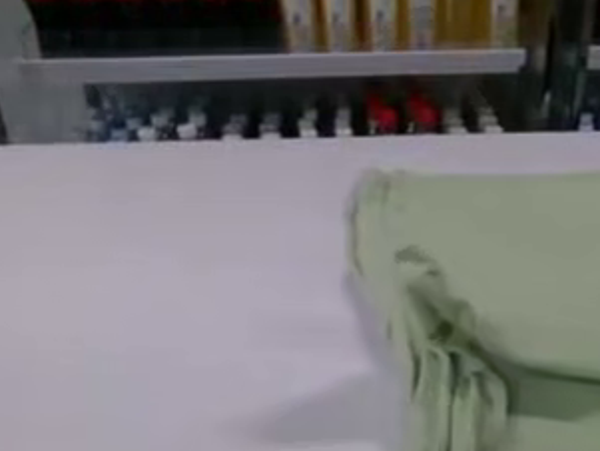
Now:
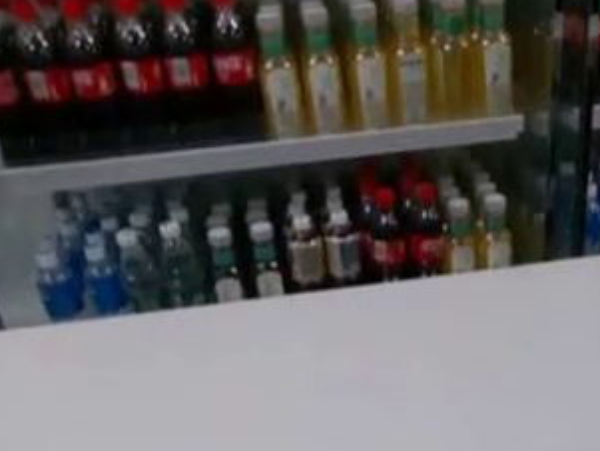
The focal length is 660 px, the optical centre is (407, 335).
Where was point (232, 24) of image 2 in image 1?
out of view
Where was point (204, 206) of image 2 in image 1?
[223, 115]
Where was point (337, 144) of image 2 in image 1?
[347, 62]
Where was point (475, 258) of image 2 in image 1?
hidden
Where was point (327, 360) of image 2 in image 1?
[263, 181]
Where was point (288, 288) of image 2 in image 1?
hidden
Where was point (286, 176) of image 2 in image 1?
[302, 96]
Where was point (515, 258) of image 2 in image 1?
hidden
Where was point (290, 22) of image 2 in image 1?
out of view
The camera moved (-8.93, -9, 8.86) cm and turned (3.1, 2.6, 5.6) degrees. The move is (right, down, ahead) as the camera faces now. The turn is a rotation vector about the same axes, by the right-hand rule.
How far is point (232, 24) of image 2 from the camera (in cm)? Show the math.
Same point in image 1: out of view, so can't triangulate
Depth by eye ~ 102.0 cm
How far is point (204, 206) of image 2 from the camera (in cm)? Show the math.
Same point in image 1: (223, 115)
Lens distortion: small
Corrected for the turn = (223, 115) rotated by (-3.1, -2.6, -5.6) degrees = (175, 171)
Shift in y = 171 - 206 = -35 px
Pixels from centre = 171 - 335 = -164 px
Depth = (focal length * move down - pixels from centre * move ahead) / shift = (660 * (-9) - (-164) * 8.86) / (-35) = (-5940 - (-1453.04)) / (-35) = -4486.96 / (-35) = 128.2 cm
